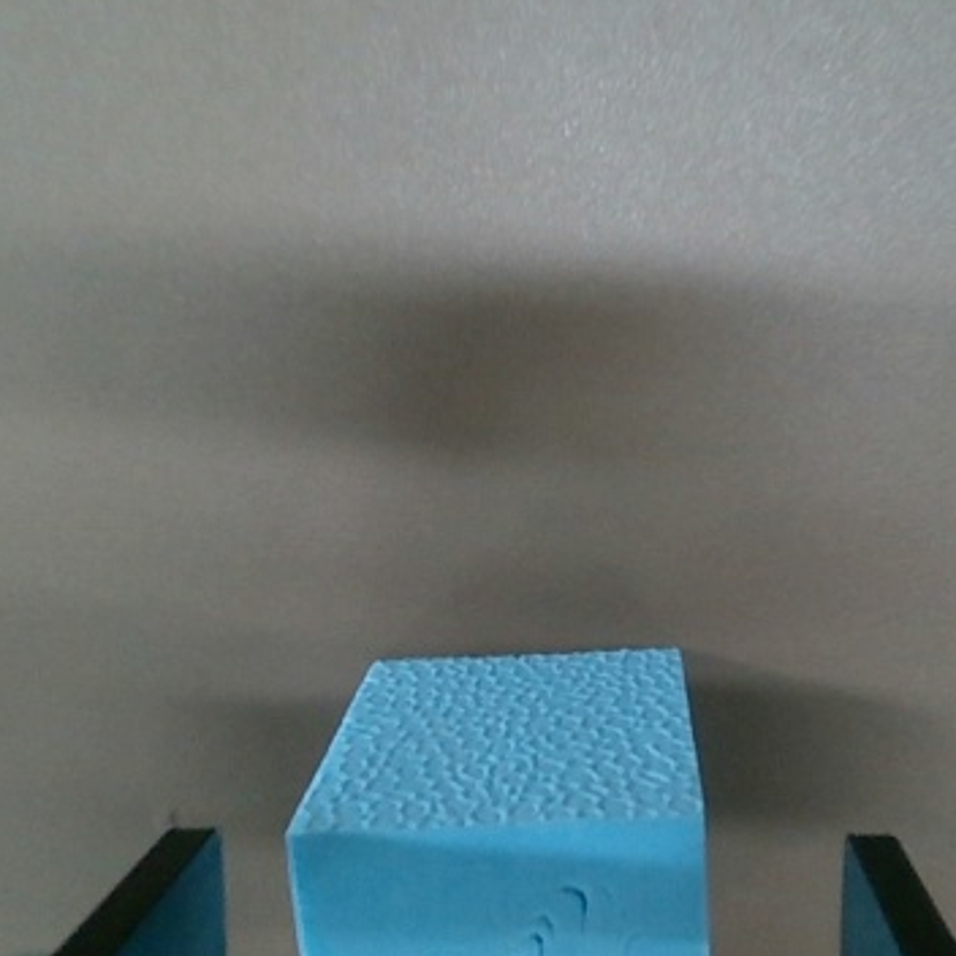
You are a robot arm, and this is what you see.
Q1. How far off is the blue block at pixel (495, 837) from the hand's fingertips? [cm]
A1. Approx. 3.0cm

